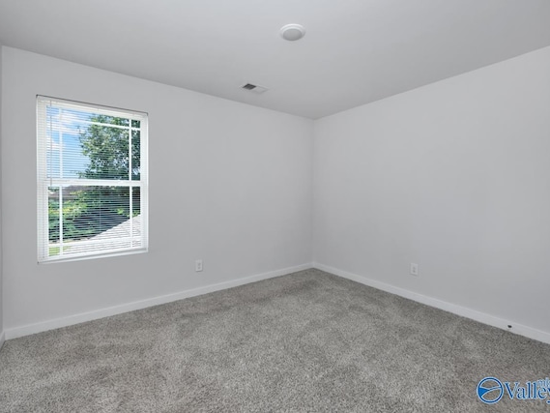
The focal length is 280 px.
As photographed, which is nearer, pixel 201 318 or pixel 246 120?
pixel 201 318

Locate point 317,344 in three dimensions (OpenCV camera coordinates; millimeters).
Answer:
(334, 1092, 2228)

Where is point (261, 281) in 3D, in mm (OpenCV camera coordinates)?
(-184, 1006, 3744)

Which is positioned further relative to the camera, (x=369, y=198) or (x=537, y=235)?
(x=369, y=198)

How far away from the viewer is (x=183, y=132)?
3.07 meters

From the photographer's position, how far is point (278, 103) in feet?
11.8

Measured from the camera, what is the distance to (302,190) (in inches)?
168

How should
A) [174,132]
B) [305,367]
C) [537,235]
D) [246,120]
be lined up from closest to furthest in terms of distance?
[305,367] → [537,235] → [174,132] → [246,120]

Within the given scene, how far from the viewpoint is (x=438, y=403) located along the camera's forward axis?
1.63m

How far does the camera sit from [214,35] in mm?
2063

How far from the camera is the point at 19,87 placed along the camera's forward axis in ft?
7.30

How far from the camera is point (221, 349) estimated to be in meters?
2.14

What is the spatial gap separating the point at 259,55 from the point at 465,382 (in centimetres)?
278

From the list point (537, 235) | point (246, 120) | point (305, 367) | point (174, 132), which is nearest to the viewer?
point (305, 367)

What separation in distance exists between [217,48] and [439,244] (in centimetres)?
283

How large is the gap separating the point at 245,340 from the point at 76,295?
160 centimetres

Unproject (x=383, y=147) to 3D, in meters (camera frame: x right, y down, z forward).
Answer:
(1.32, -0.72, 3.46)

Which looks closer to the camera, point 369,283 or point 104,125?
point 104,125

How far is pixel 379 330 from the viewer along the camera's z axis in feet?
8.10

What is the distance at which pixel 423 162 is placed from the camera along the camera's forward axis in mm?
3083

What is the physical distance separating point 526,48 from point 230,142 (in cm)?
284

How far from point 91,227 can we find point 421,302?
3478mm

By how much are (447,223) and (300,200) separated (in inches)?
76.4
